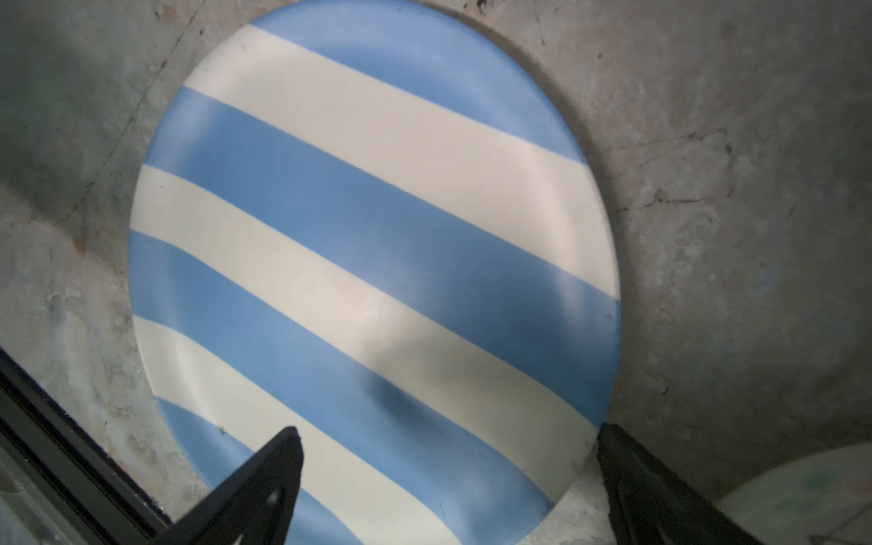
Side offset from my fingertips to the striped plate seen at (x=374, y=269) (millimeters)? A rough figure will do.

26 mm to the left.

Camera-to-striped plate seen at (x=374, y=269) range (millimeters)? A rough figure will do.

113 mm.

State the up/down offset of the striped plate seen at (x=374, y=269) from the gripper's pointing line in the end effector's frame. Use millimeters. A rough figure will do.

36 mm up.

